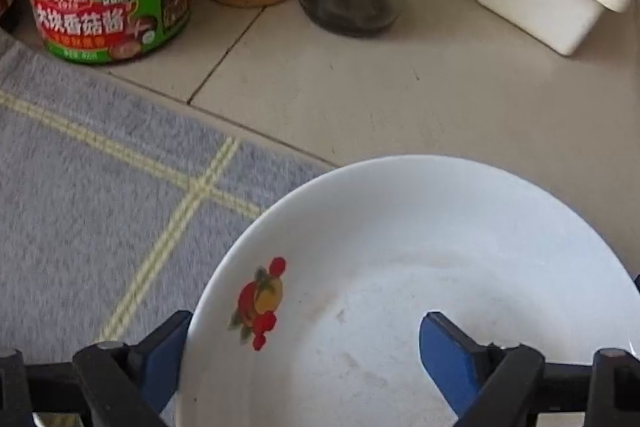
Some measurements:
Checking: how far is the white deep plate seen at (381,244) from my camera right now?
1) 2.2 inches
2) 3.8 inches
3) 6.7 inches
3
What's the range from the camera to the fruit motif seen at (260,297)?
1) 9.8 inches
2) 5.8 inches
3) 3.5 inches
2
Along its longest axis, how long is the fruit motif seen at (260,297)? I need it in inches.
1.0 inches
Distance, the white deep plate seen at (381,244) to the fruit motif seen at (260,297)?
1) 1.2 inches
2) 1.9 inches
2
